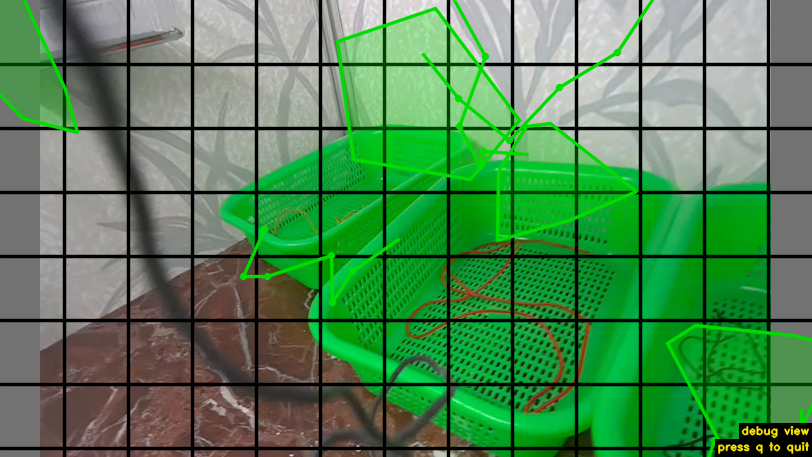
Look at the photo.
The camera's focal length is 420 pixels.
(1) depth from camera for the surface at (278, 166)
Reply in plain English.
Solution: The distance from the camera to the surface at (278, 166) is 0.850 metres.
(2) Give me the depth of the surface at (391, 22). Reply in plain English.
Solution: In this image, the depth of the surface at (391, 22) is roughly 0.764 metres.
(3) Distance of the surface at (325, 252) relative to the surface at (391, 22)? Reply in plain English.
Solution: The estimated distance from the surface at (325, 252) to the surface at (391, 22) is 0.432 metres.
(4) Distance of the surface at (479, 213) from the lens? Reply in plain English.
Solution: The depth of the surface at (479, 213) is 0.620 metres.
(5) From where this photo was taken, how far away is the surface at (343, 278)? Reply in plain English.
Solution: The depth of the surface at (343, 278) is 0.431 metres.
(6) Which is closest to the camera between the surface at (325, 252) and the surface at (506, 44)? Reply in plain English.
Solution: In the depth comparison of the surface at (325, 252) and the surface at (506, 44), the closer one is the surface at (325, 252).
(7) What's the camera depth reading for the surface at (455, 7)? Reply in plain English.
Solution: In this image, the depth of the surface at (455, 7) is roughly 0.669 metres.
